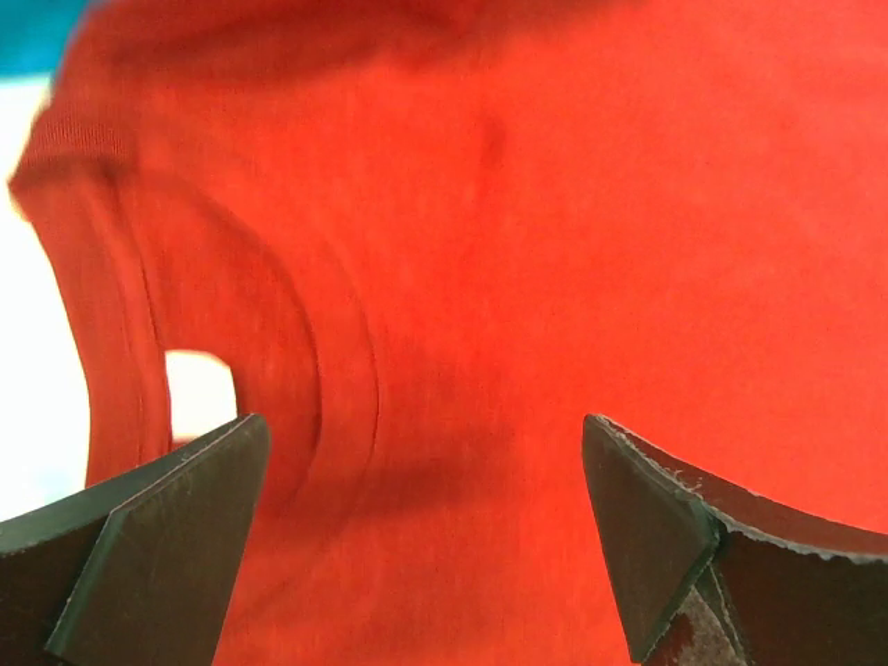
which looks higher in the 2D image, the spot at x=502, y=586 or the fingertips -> the fingertips
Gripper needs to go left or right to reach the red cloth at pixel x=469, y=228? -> right
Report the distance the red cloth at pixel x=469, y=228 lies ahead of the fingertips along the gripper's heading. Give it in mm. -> 88
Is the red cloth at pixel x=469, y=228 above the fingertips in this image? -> yes
